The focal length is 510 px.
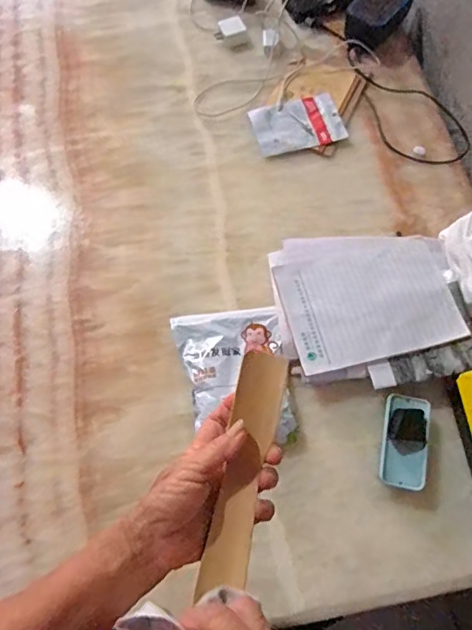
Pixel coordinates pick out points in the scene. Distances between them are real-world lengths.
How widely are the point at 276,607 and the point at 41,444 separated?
15.44 inches

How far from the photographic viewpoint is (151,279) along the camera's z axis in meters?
0.843

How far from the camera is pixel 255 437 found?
16.03 inches

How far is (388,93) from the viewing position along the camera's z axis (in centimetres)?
99.1

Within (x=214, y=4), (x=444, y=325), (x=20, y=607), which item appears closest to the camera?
(x=20, y=607)

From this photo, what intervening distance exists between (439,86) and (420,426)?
693mm

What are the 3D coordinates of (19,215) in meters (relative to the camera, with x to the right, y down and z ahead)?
(-0.376, -0.172, 0.893)

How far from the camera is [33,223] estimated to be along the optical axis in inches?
35.07

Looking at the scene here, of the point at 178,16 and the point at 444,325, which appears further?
the point at 178,16

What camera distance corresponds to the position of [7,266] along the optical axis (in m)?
0.853

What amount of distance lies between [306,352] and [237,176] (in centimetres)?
36.3

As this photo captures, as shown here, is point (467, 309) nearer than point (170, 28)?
Yes

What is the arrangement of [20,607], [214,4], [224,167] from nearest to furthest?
[20,607], [224,167], [214,4]

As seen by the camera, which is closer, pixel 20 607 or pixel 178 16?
pixel 20 607

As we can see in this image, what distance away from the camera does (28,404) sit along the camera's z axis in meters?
0.761

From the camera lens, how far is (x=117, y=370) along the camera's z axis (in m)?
0.788

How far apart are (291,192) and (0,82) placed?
624mm

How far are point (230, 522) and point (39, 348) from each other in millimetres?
514

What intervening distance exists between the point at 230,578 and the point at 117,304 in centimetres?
53.2

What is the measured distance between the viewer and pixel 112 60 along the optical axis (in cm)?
102.1

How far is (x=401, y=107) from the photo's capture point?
97.5 cm

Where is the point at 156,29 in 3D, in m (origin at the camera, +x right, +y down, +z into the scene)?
(-0.168, -0.604, 1.076)

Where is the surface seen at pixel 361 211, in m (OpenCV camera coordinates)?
(0.222, -0.184, 0.889)
